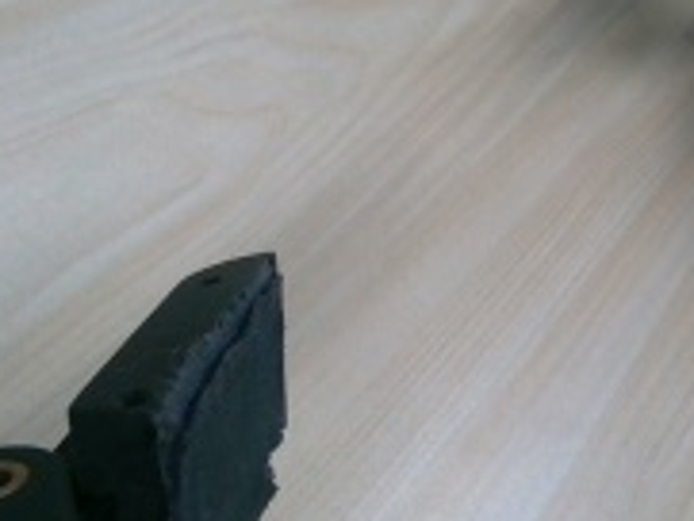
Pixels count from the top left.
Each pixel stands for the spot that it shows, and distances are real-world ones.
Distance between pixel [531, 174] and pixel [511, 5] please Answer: The distance from pixel [531, 174] to pixel [511, 5] is 7.1 centimeters.
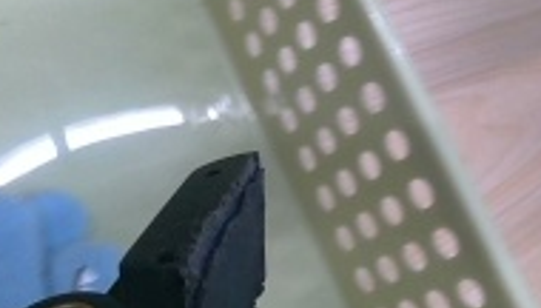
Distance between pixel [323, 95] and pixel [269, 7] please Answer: The distance from pixel [323, 95] to pixel [269, 7] is 3.7 centimeters.
